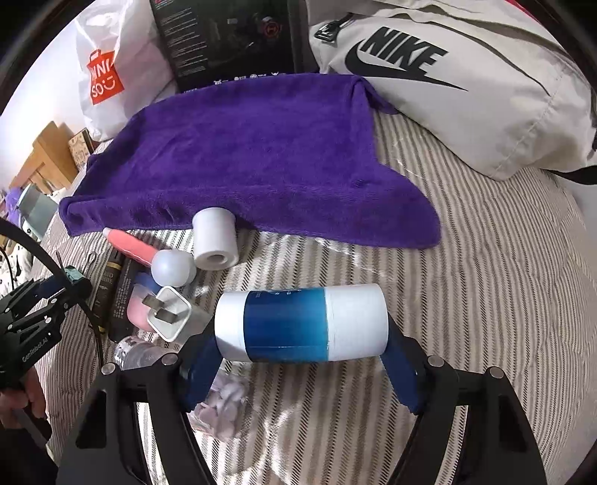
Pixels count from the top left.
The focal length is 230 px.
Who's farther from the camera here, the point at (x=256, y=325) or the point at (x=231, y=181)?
The point at (x=231, y=181)
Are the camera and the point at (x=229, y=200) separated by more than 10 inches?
No
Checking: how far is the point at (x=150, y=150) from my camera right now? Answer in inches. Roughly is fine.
9 inches
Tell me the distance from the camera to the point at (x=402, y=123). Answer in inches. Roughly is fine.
8 inches
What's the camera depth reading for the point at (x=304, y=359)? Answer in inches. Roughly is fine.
4 inches
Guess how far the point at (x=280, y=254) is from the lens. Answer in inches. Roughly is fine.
6 inches
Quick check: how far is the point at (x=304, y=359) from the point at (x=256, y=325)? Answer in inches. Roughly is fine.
1 inch
